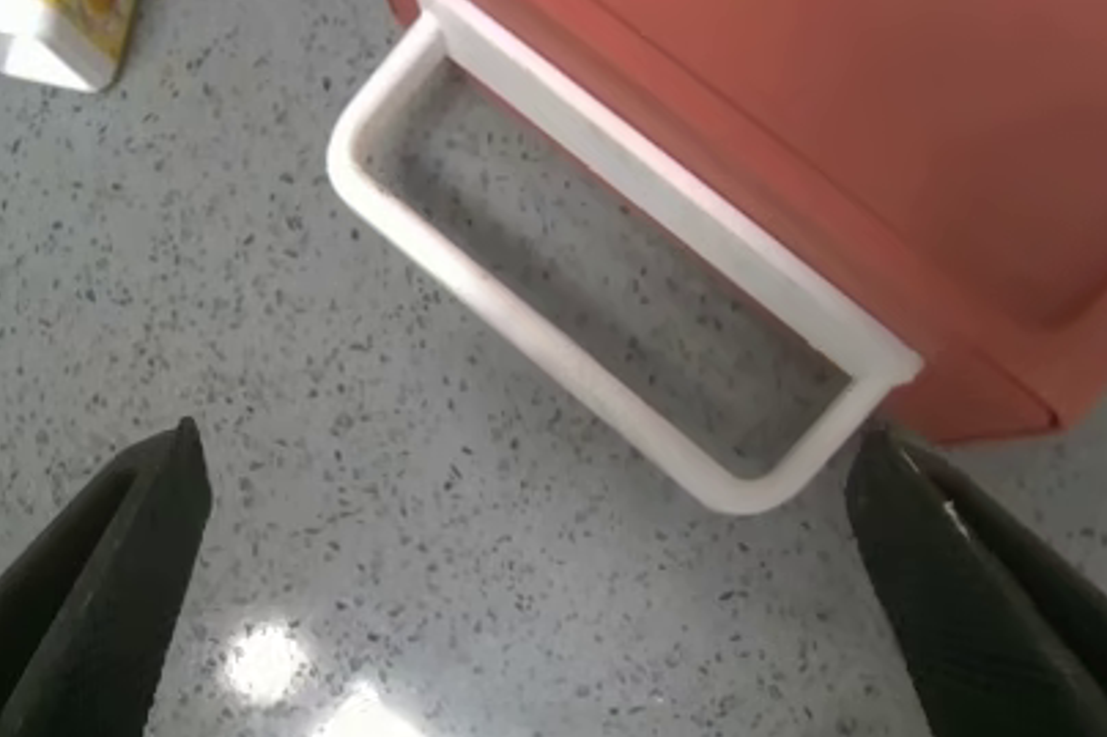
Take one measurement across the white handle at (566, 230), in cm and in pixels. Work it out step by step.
Actual size ≈ 14.8 cm
Edge pixels: (374, 74), (835, 449)
Size in pixels = √((835 − 374)² + (449 − 74)²) = 594 px
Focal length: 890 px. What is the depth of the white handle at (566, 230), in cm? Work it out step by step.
Depth = focal length × actual size / size in pixels = 890 × 14.8 / 594 = 22.2 cm
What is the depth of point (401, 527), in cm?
27.0
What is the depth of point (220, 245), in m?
0.28
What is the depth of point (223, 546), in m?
0.28
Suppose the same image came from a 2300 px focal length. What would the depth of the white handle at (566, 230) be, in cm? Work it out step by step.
Depth = focal length × actual size / size in pixels = 2300 × 14.8 / 594 = 57.3 cm
